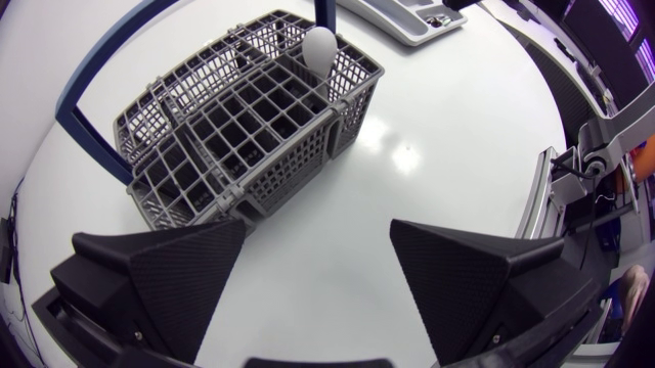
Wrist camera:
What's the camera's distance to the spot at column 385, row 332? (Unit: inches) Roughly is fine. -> 8
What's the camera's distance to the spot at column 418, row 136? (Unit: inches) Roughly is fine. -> 12
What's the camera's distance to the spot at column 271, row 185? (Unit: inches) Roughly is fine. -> 7
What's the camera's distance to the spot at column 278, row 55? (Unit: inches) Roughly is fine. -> 7
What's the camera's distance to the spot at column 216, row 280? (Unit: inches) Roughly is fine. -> 3
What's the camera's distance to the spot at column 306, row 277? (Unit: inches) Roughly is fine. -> 9
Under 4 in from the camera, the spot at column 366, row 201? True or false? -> false
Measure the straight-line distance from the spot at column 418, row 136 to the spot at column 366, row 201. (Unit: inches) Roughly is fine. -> 5
